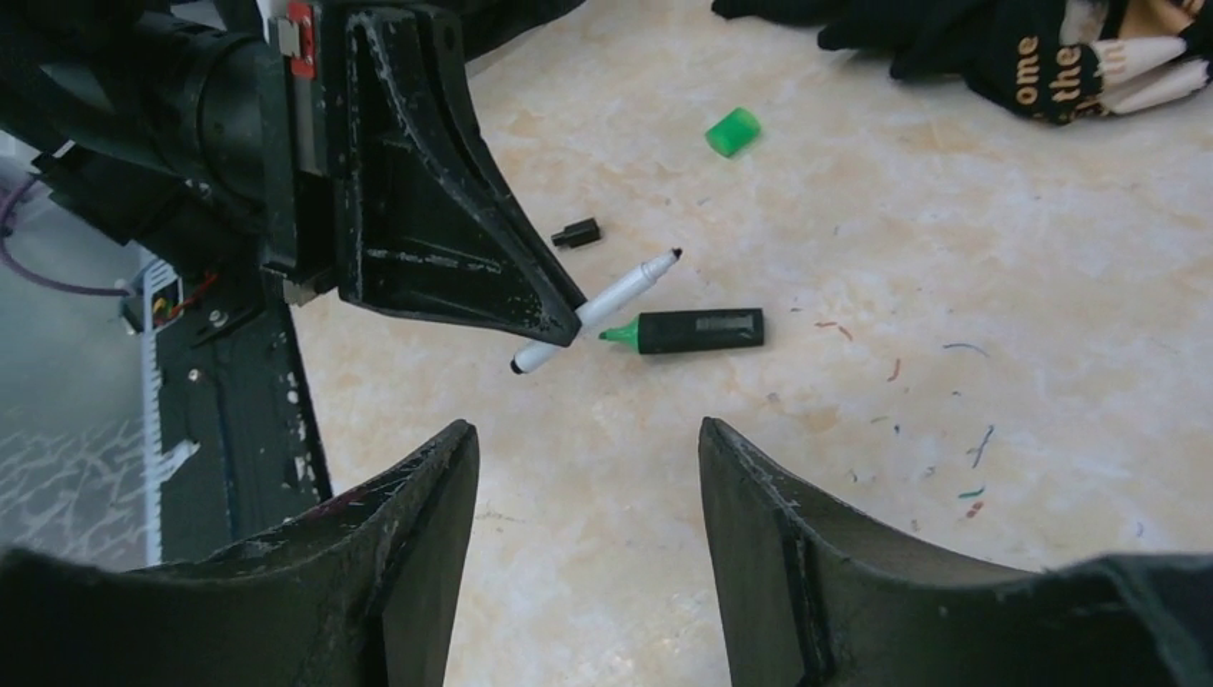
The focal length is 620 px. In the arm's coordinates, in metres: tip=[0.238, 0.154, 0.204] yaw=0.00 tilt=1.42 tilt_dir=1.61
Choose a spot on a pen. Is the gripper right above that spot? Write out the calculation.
Pen: at (642, 278)
Where the gripper would land: (696, 584)
Error right in the picture ≈ 0.008 m (measured in the arm's xy plane; from this camera angle, the point appears left of the landing spot)
Error up in the picture ≈ 0.072 m
Picture right, in the arm's axes = (cos(yaw), sin(yaw)) = (cos(0.00), sin(0.00)) = (1.000, 0.000)
Picture up, in the arm's axes = (-sin(yaw), cos(yaw)) = (0.000, 1.000)
Move = error right × picture right + error up × picture up = 0.008 × (1.000, 0.000) + 0.072 × (0.000, 1.000) = (0.008, 0.072) m
Target = tip + move = (0.238, 0.154) + (0.008, 0.072) = (0.246, 0.226) m
Length of the move = √(0.008² + 0.072²) = 0.072 m
Lined up (within 0.02 m)? 0.072 ≥ 0.02, so no
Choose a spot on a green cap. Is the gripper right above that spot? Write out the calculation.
Green cap: at (738, 128)
Where the gripper would land: (696, 584)
Error right in the picture ≈ 0.057 m
Error up in the picture ≈ 0.295 m
Picture right, in the arm's axes = (cos(yaw), sin(yaw)) = (cos(0.00), sin(0.00)) = (1.000, 0.000)
Picture up, in the arm's axes = (-sin(yaw), cos(yaw)) = (0.000, 1.000)
Move = error right × picture right + error up × picture up = 0.057 × (1.000, 0.000) + 0.295 × (0.000, 1.000) = (0.057, 0.295) m
Target = tip + move = (0.238, 0.154) + (0.057, 0.295) = (0.295, 0.449) m
Length of the move = √(0.057² + 0.295²) = 0.300 m
Lined up (within 0.02 m)? 0.300 ≥ 0.02, so no
